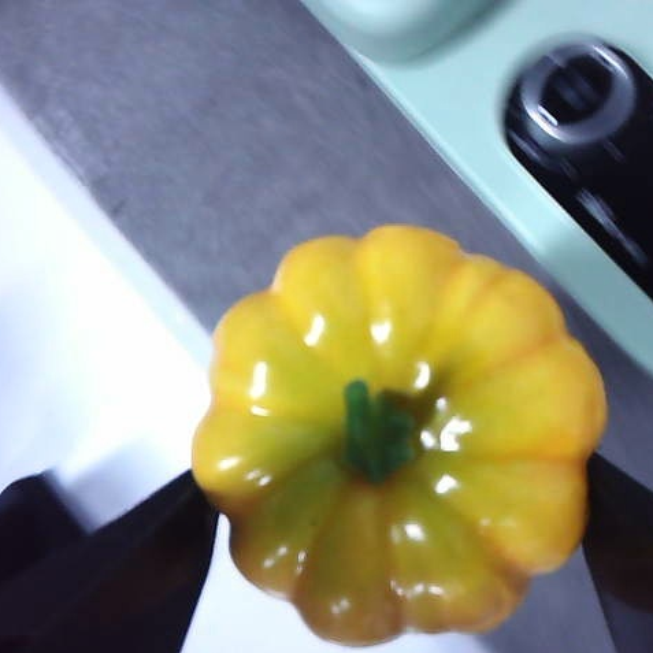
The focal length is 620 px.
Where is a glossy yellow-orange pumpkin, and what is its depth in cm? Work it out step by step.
Location: (399, 434)
Endpoints: (213, 402), (585, 475)
Apparent size = √((585 − 213)² + (475 − 402)²) = 379 px
True size ≈ 6.6 cm
Distance = focal length × true size / apparent size = 620 × 6.6 / 379 = 10.8 cm
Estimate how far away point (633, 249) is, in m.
0.22
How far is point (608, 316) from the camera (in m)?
0.23
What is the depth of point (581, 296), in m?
0.23
